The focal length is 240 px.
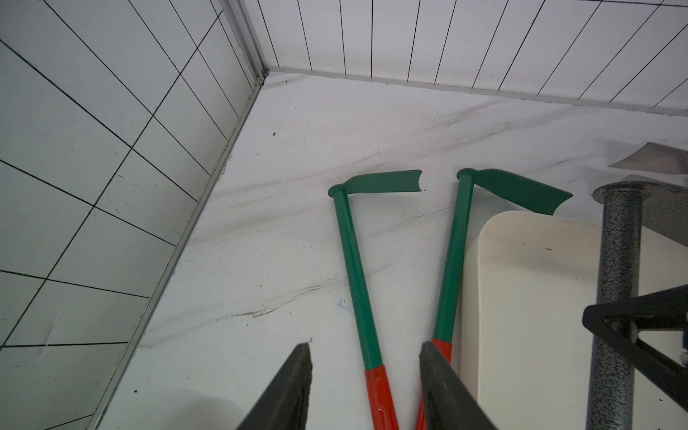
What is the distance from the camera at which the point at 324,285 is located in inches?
12.79

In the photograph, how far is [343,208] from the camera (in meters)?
0.347

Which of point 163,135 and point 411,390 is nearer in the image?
point 411,390

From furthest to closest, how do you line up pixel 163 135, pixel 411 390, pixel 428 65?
1. pixel 428 65
2. pixel 163 135
3. pixel 411 390

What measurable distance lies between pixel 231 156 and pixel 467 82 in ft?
1.536

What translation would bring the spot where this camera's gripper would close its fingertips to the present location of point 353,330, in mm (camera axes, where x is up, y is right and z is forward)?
(-83, -1, 207)

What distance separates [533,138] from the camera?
0.418 meters

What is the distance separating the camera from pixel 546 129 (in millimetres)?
426

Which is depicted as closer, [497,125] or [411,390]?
[411,390]

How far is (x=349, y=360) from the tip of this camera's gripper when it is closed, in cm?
22.4

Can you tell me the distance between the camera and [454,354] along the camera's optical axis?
0.937 feet

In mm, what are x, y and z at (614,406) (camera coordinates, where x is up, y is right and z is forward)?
(-121, 175, 162)

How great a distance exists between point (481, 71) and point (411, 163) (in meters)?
0.239

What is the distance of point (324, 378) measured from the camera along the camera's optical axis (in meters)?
0.283

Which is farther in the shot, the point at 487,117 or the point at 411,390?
the point at 487,117

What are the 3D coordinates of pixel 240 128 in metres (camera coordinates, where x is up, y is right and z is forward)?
(0.152, -0.212, 0.450)

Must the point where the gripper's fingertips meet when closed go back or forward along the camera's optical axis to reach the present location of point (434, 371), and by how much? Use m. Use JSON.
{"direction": "back", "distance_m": 0.019}

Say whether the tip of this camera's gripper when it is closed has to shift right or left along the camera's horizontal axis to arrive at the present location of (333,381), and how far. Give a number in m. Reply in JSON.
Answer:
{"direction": "left", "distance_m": 0.024}

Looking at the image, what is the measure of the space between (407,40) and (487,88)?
0.606 feet

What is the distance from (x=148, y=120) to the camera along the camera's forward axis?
329 mm

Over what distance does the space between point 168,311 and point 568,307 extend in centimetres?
51.5

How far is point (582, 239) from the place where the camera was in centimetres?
30.1

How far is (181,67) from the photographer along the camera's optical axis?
36.5 cm

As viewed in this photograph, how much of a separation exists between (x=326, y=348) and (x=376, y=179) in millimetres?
218

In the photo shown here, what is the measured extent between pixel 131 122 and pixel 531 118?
62.4 centimetres

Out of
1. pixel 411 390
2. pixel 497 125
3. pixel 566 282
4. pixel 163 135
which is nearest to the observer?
pixel 411 390

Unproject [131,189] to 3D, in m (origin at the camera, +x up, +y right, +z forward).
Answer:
(0.032, -0.294, 0.317)
